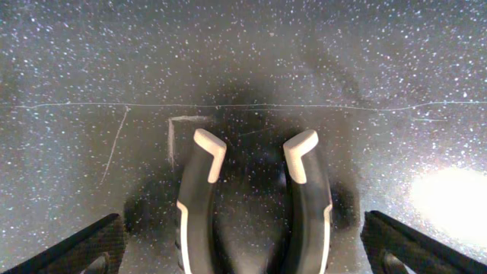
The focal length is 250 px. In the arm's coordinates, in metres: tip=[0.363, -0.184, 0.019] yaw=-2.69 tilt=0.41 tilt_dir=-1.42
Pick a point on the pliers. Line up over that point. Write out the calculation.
Pliers: pixel (199, 199)
Going straight down, the gripper lands at: (238, 223)
Error right in the image ≈ -0.015 m
Error up in the image ≈ 0.016 m
Image right, in the arm's axes = (cos(yaw), sin(yaw)) = (cos(-2.69), sin(-2.69)) = (-0.900, -0.436)
Image up, in the arm's axes = (-sin(yaw), cos(yaw)) = (0.436, -0.900)
Move = error right × image right + error up × image up = -0.015 × (-0.900, -0.436) + 0.016 × (0.436, -0.900) = (0.020, -0.008) m
Goal = tip + move = (0.363, -0.184) + (0.020, -0.008) = (0.383, -0.192) m
Distance to move = √(0.020² + (-0.008)²) = 0.022 m
Lined up before the move (within 0.02 m)? 0.022 ≥ 0.02, so no
